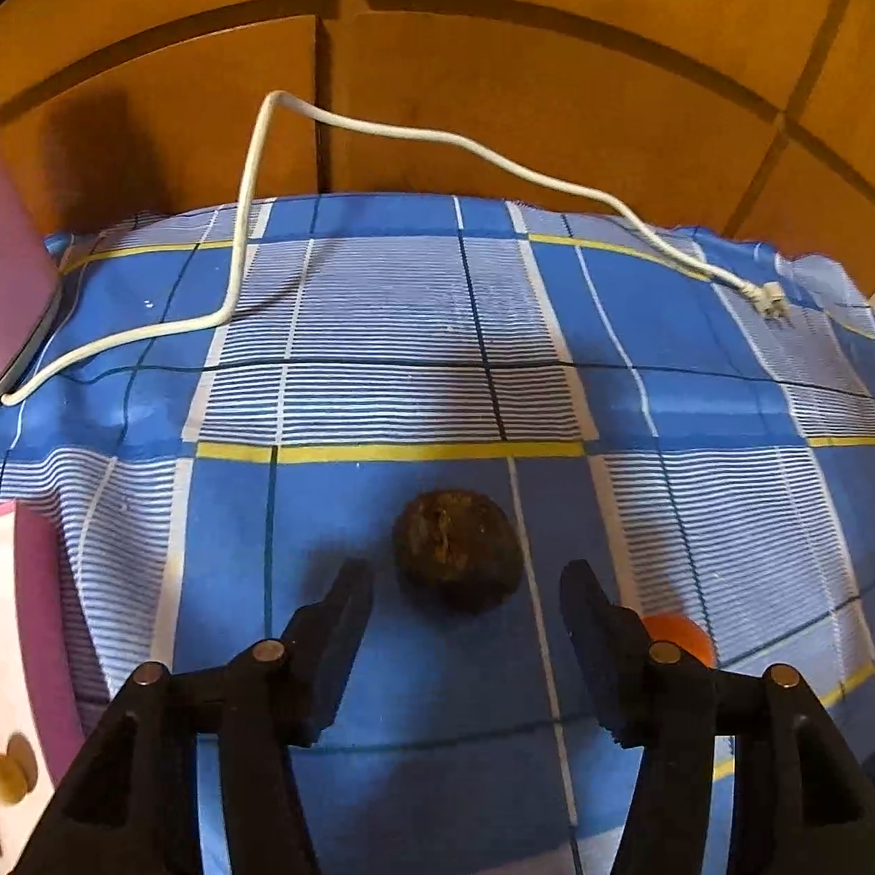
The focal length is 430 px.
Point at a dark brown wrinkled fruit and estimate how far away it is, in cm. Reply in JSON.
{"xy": [458, 549], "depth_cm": 13.5}
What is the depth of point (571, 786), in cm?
11.6
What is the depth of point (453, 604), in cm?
13.6
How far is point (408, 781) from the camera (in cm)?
10.9
